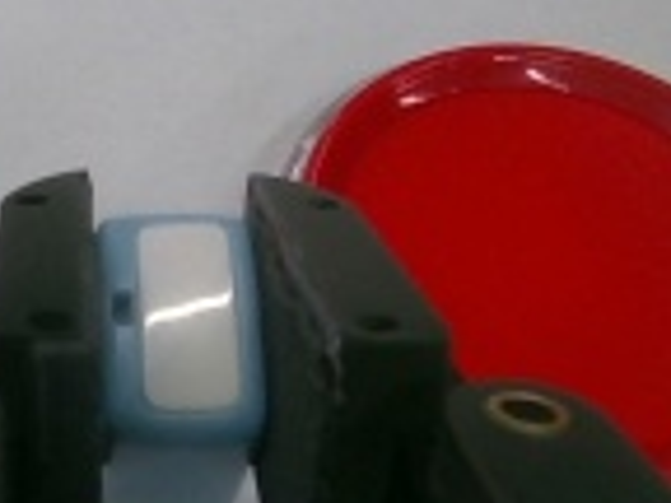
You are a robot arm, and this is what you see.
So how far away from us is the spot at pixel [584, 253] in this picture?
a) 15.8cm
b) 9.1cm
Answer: a
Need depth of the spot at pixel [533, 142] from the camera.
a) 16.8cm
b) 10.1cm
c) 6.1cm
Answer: a
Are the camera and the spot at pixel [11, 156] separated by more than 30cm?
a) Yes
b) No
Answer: b
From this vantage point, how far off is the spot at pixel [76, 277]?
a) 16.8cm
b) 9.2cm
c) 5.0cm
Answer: b
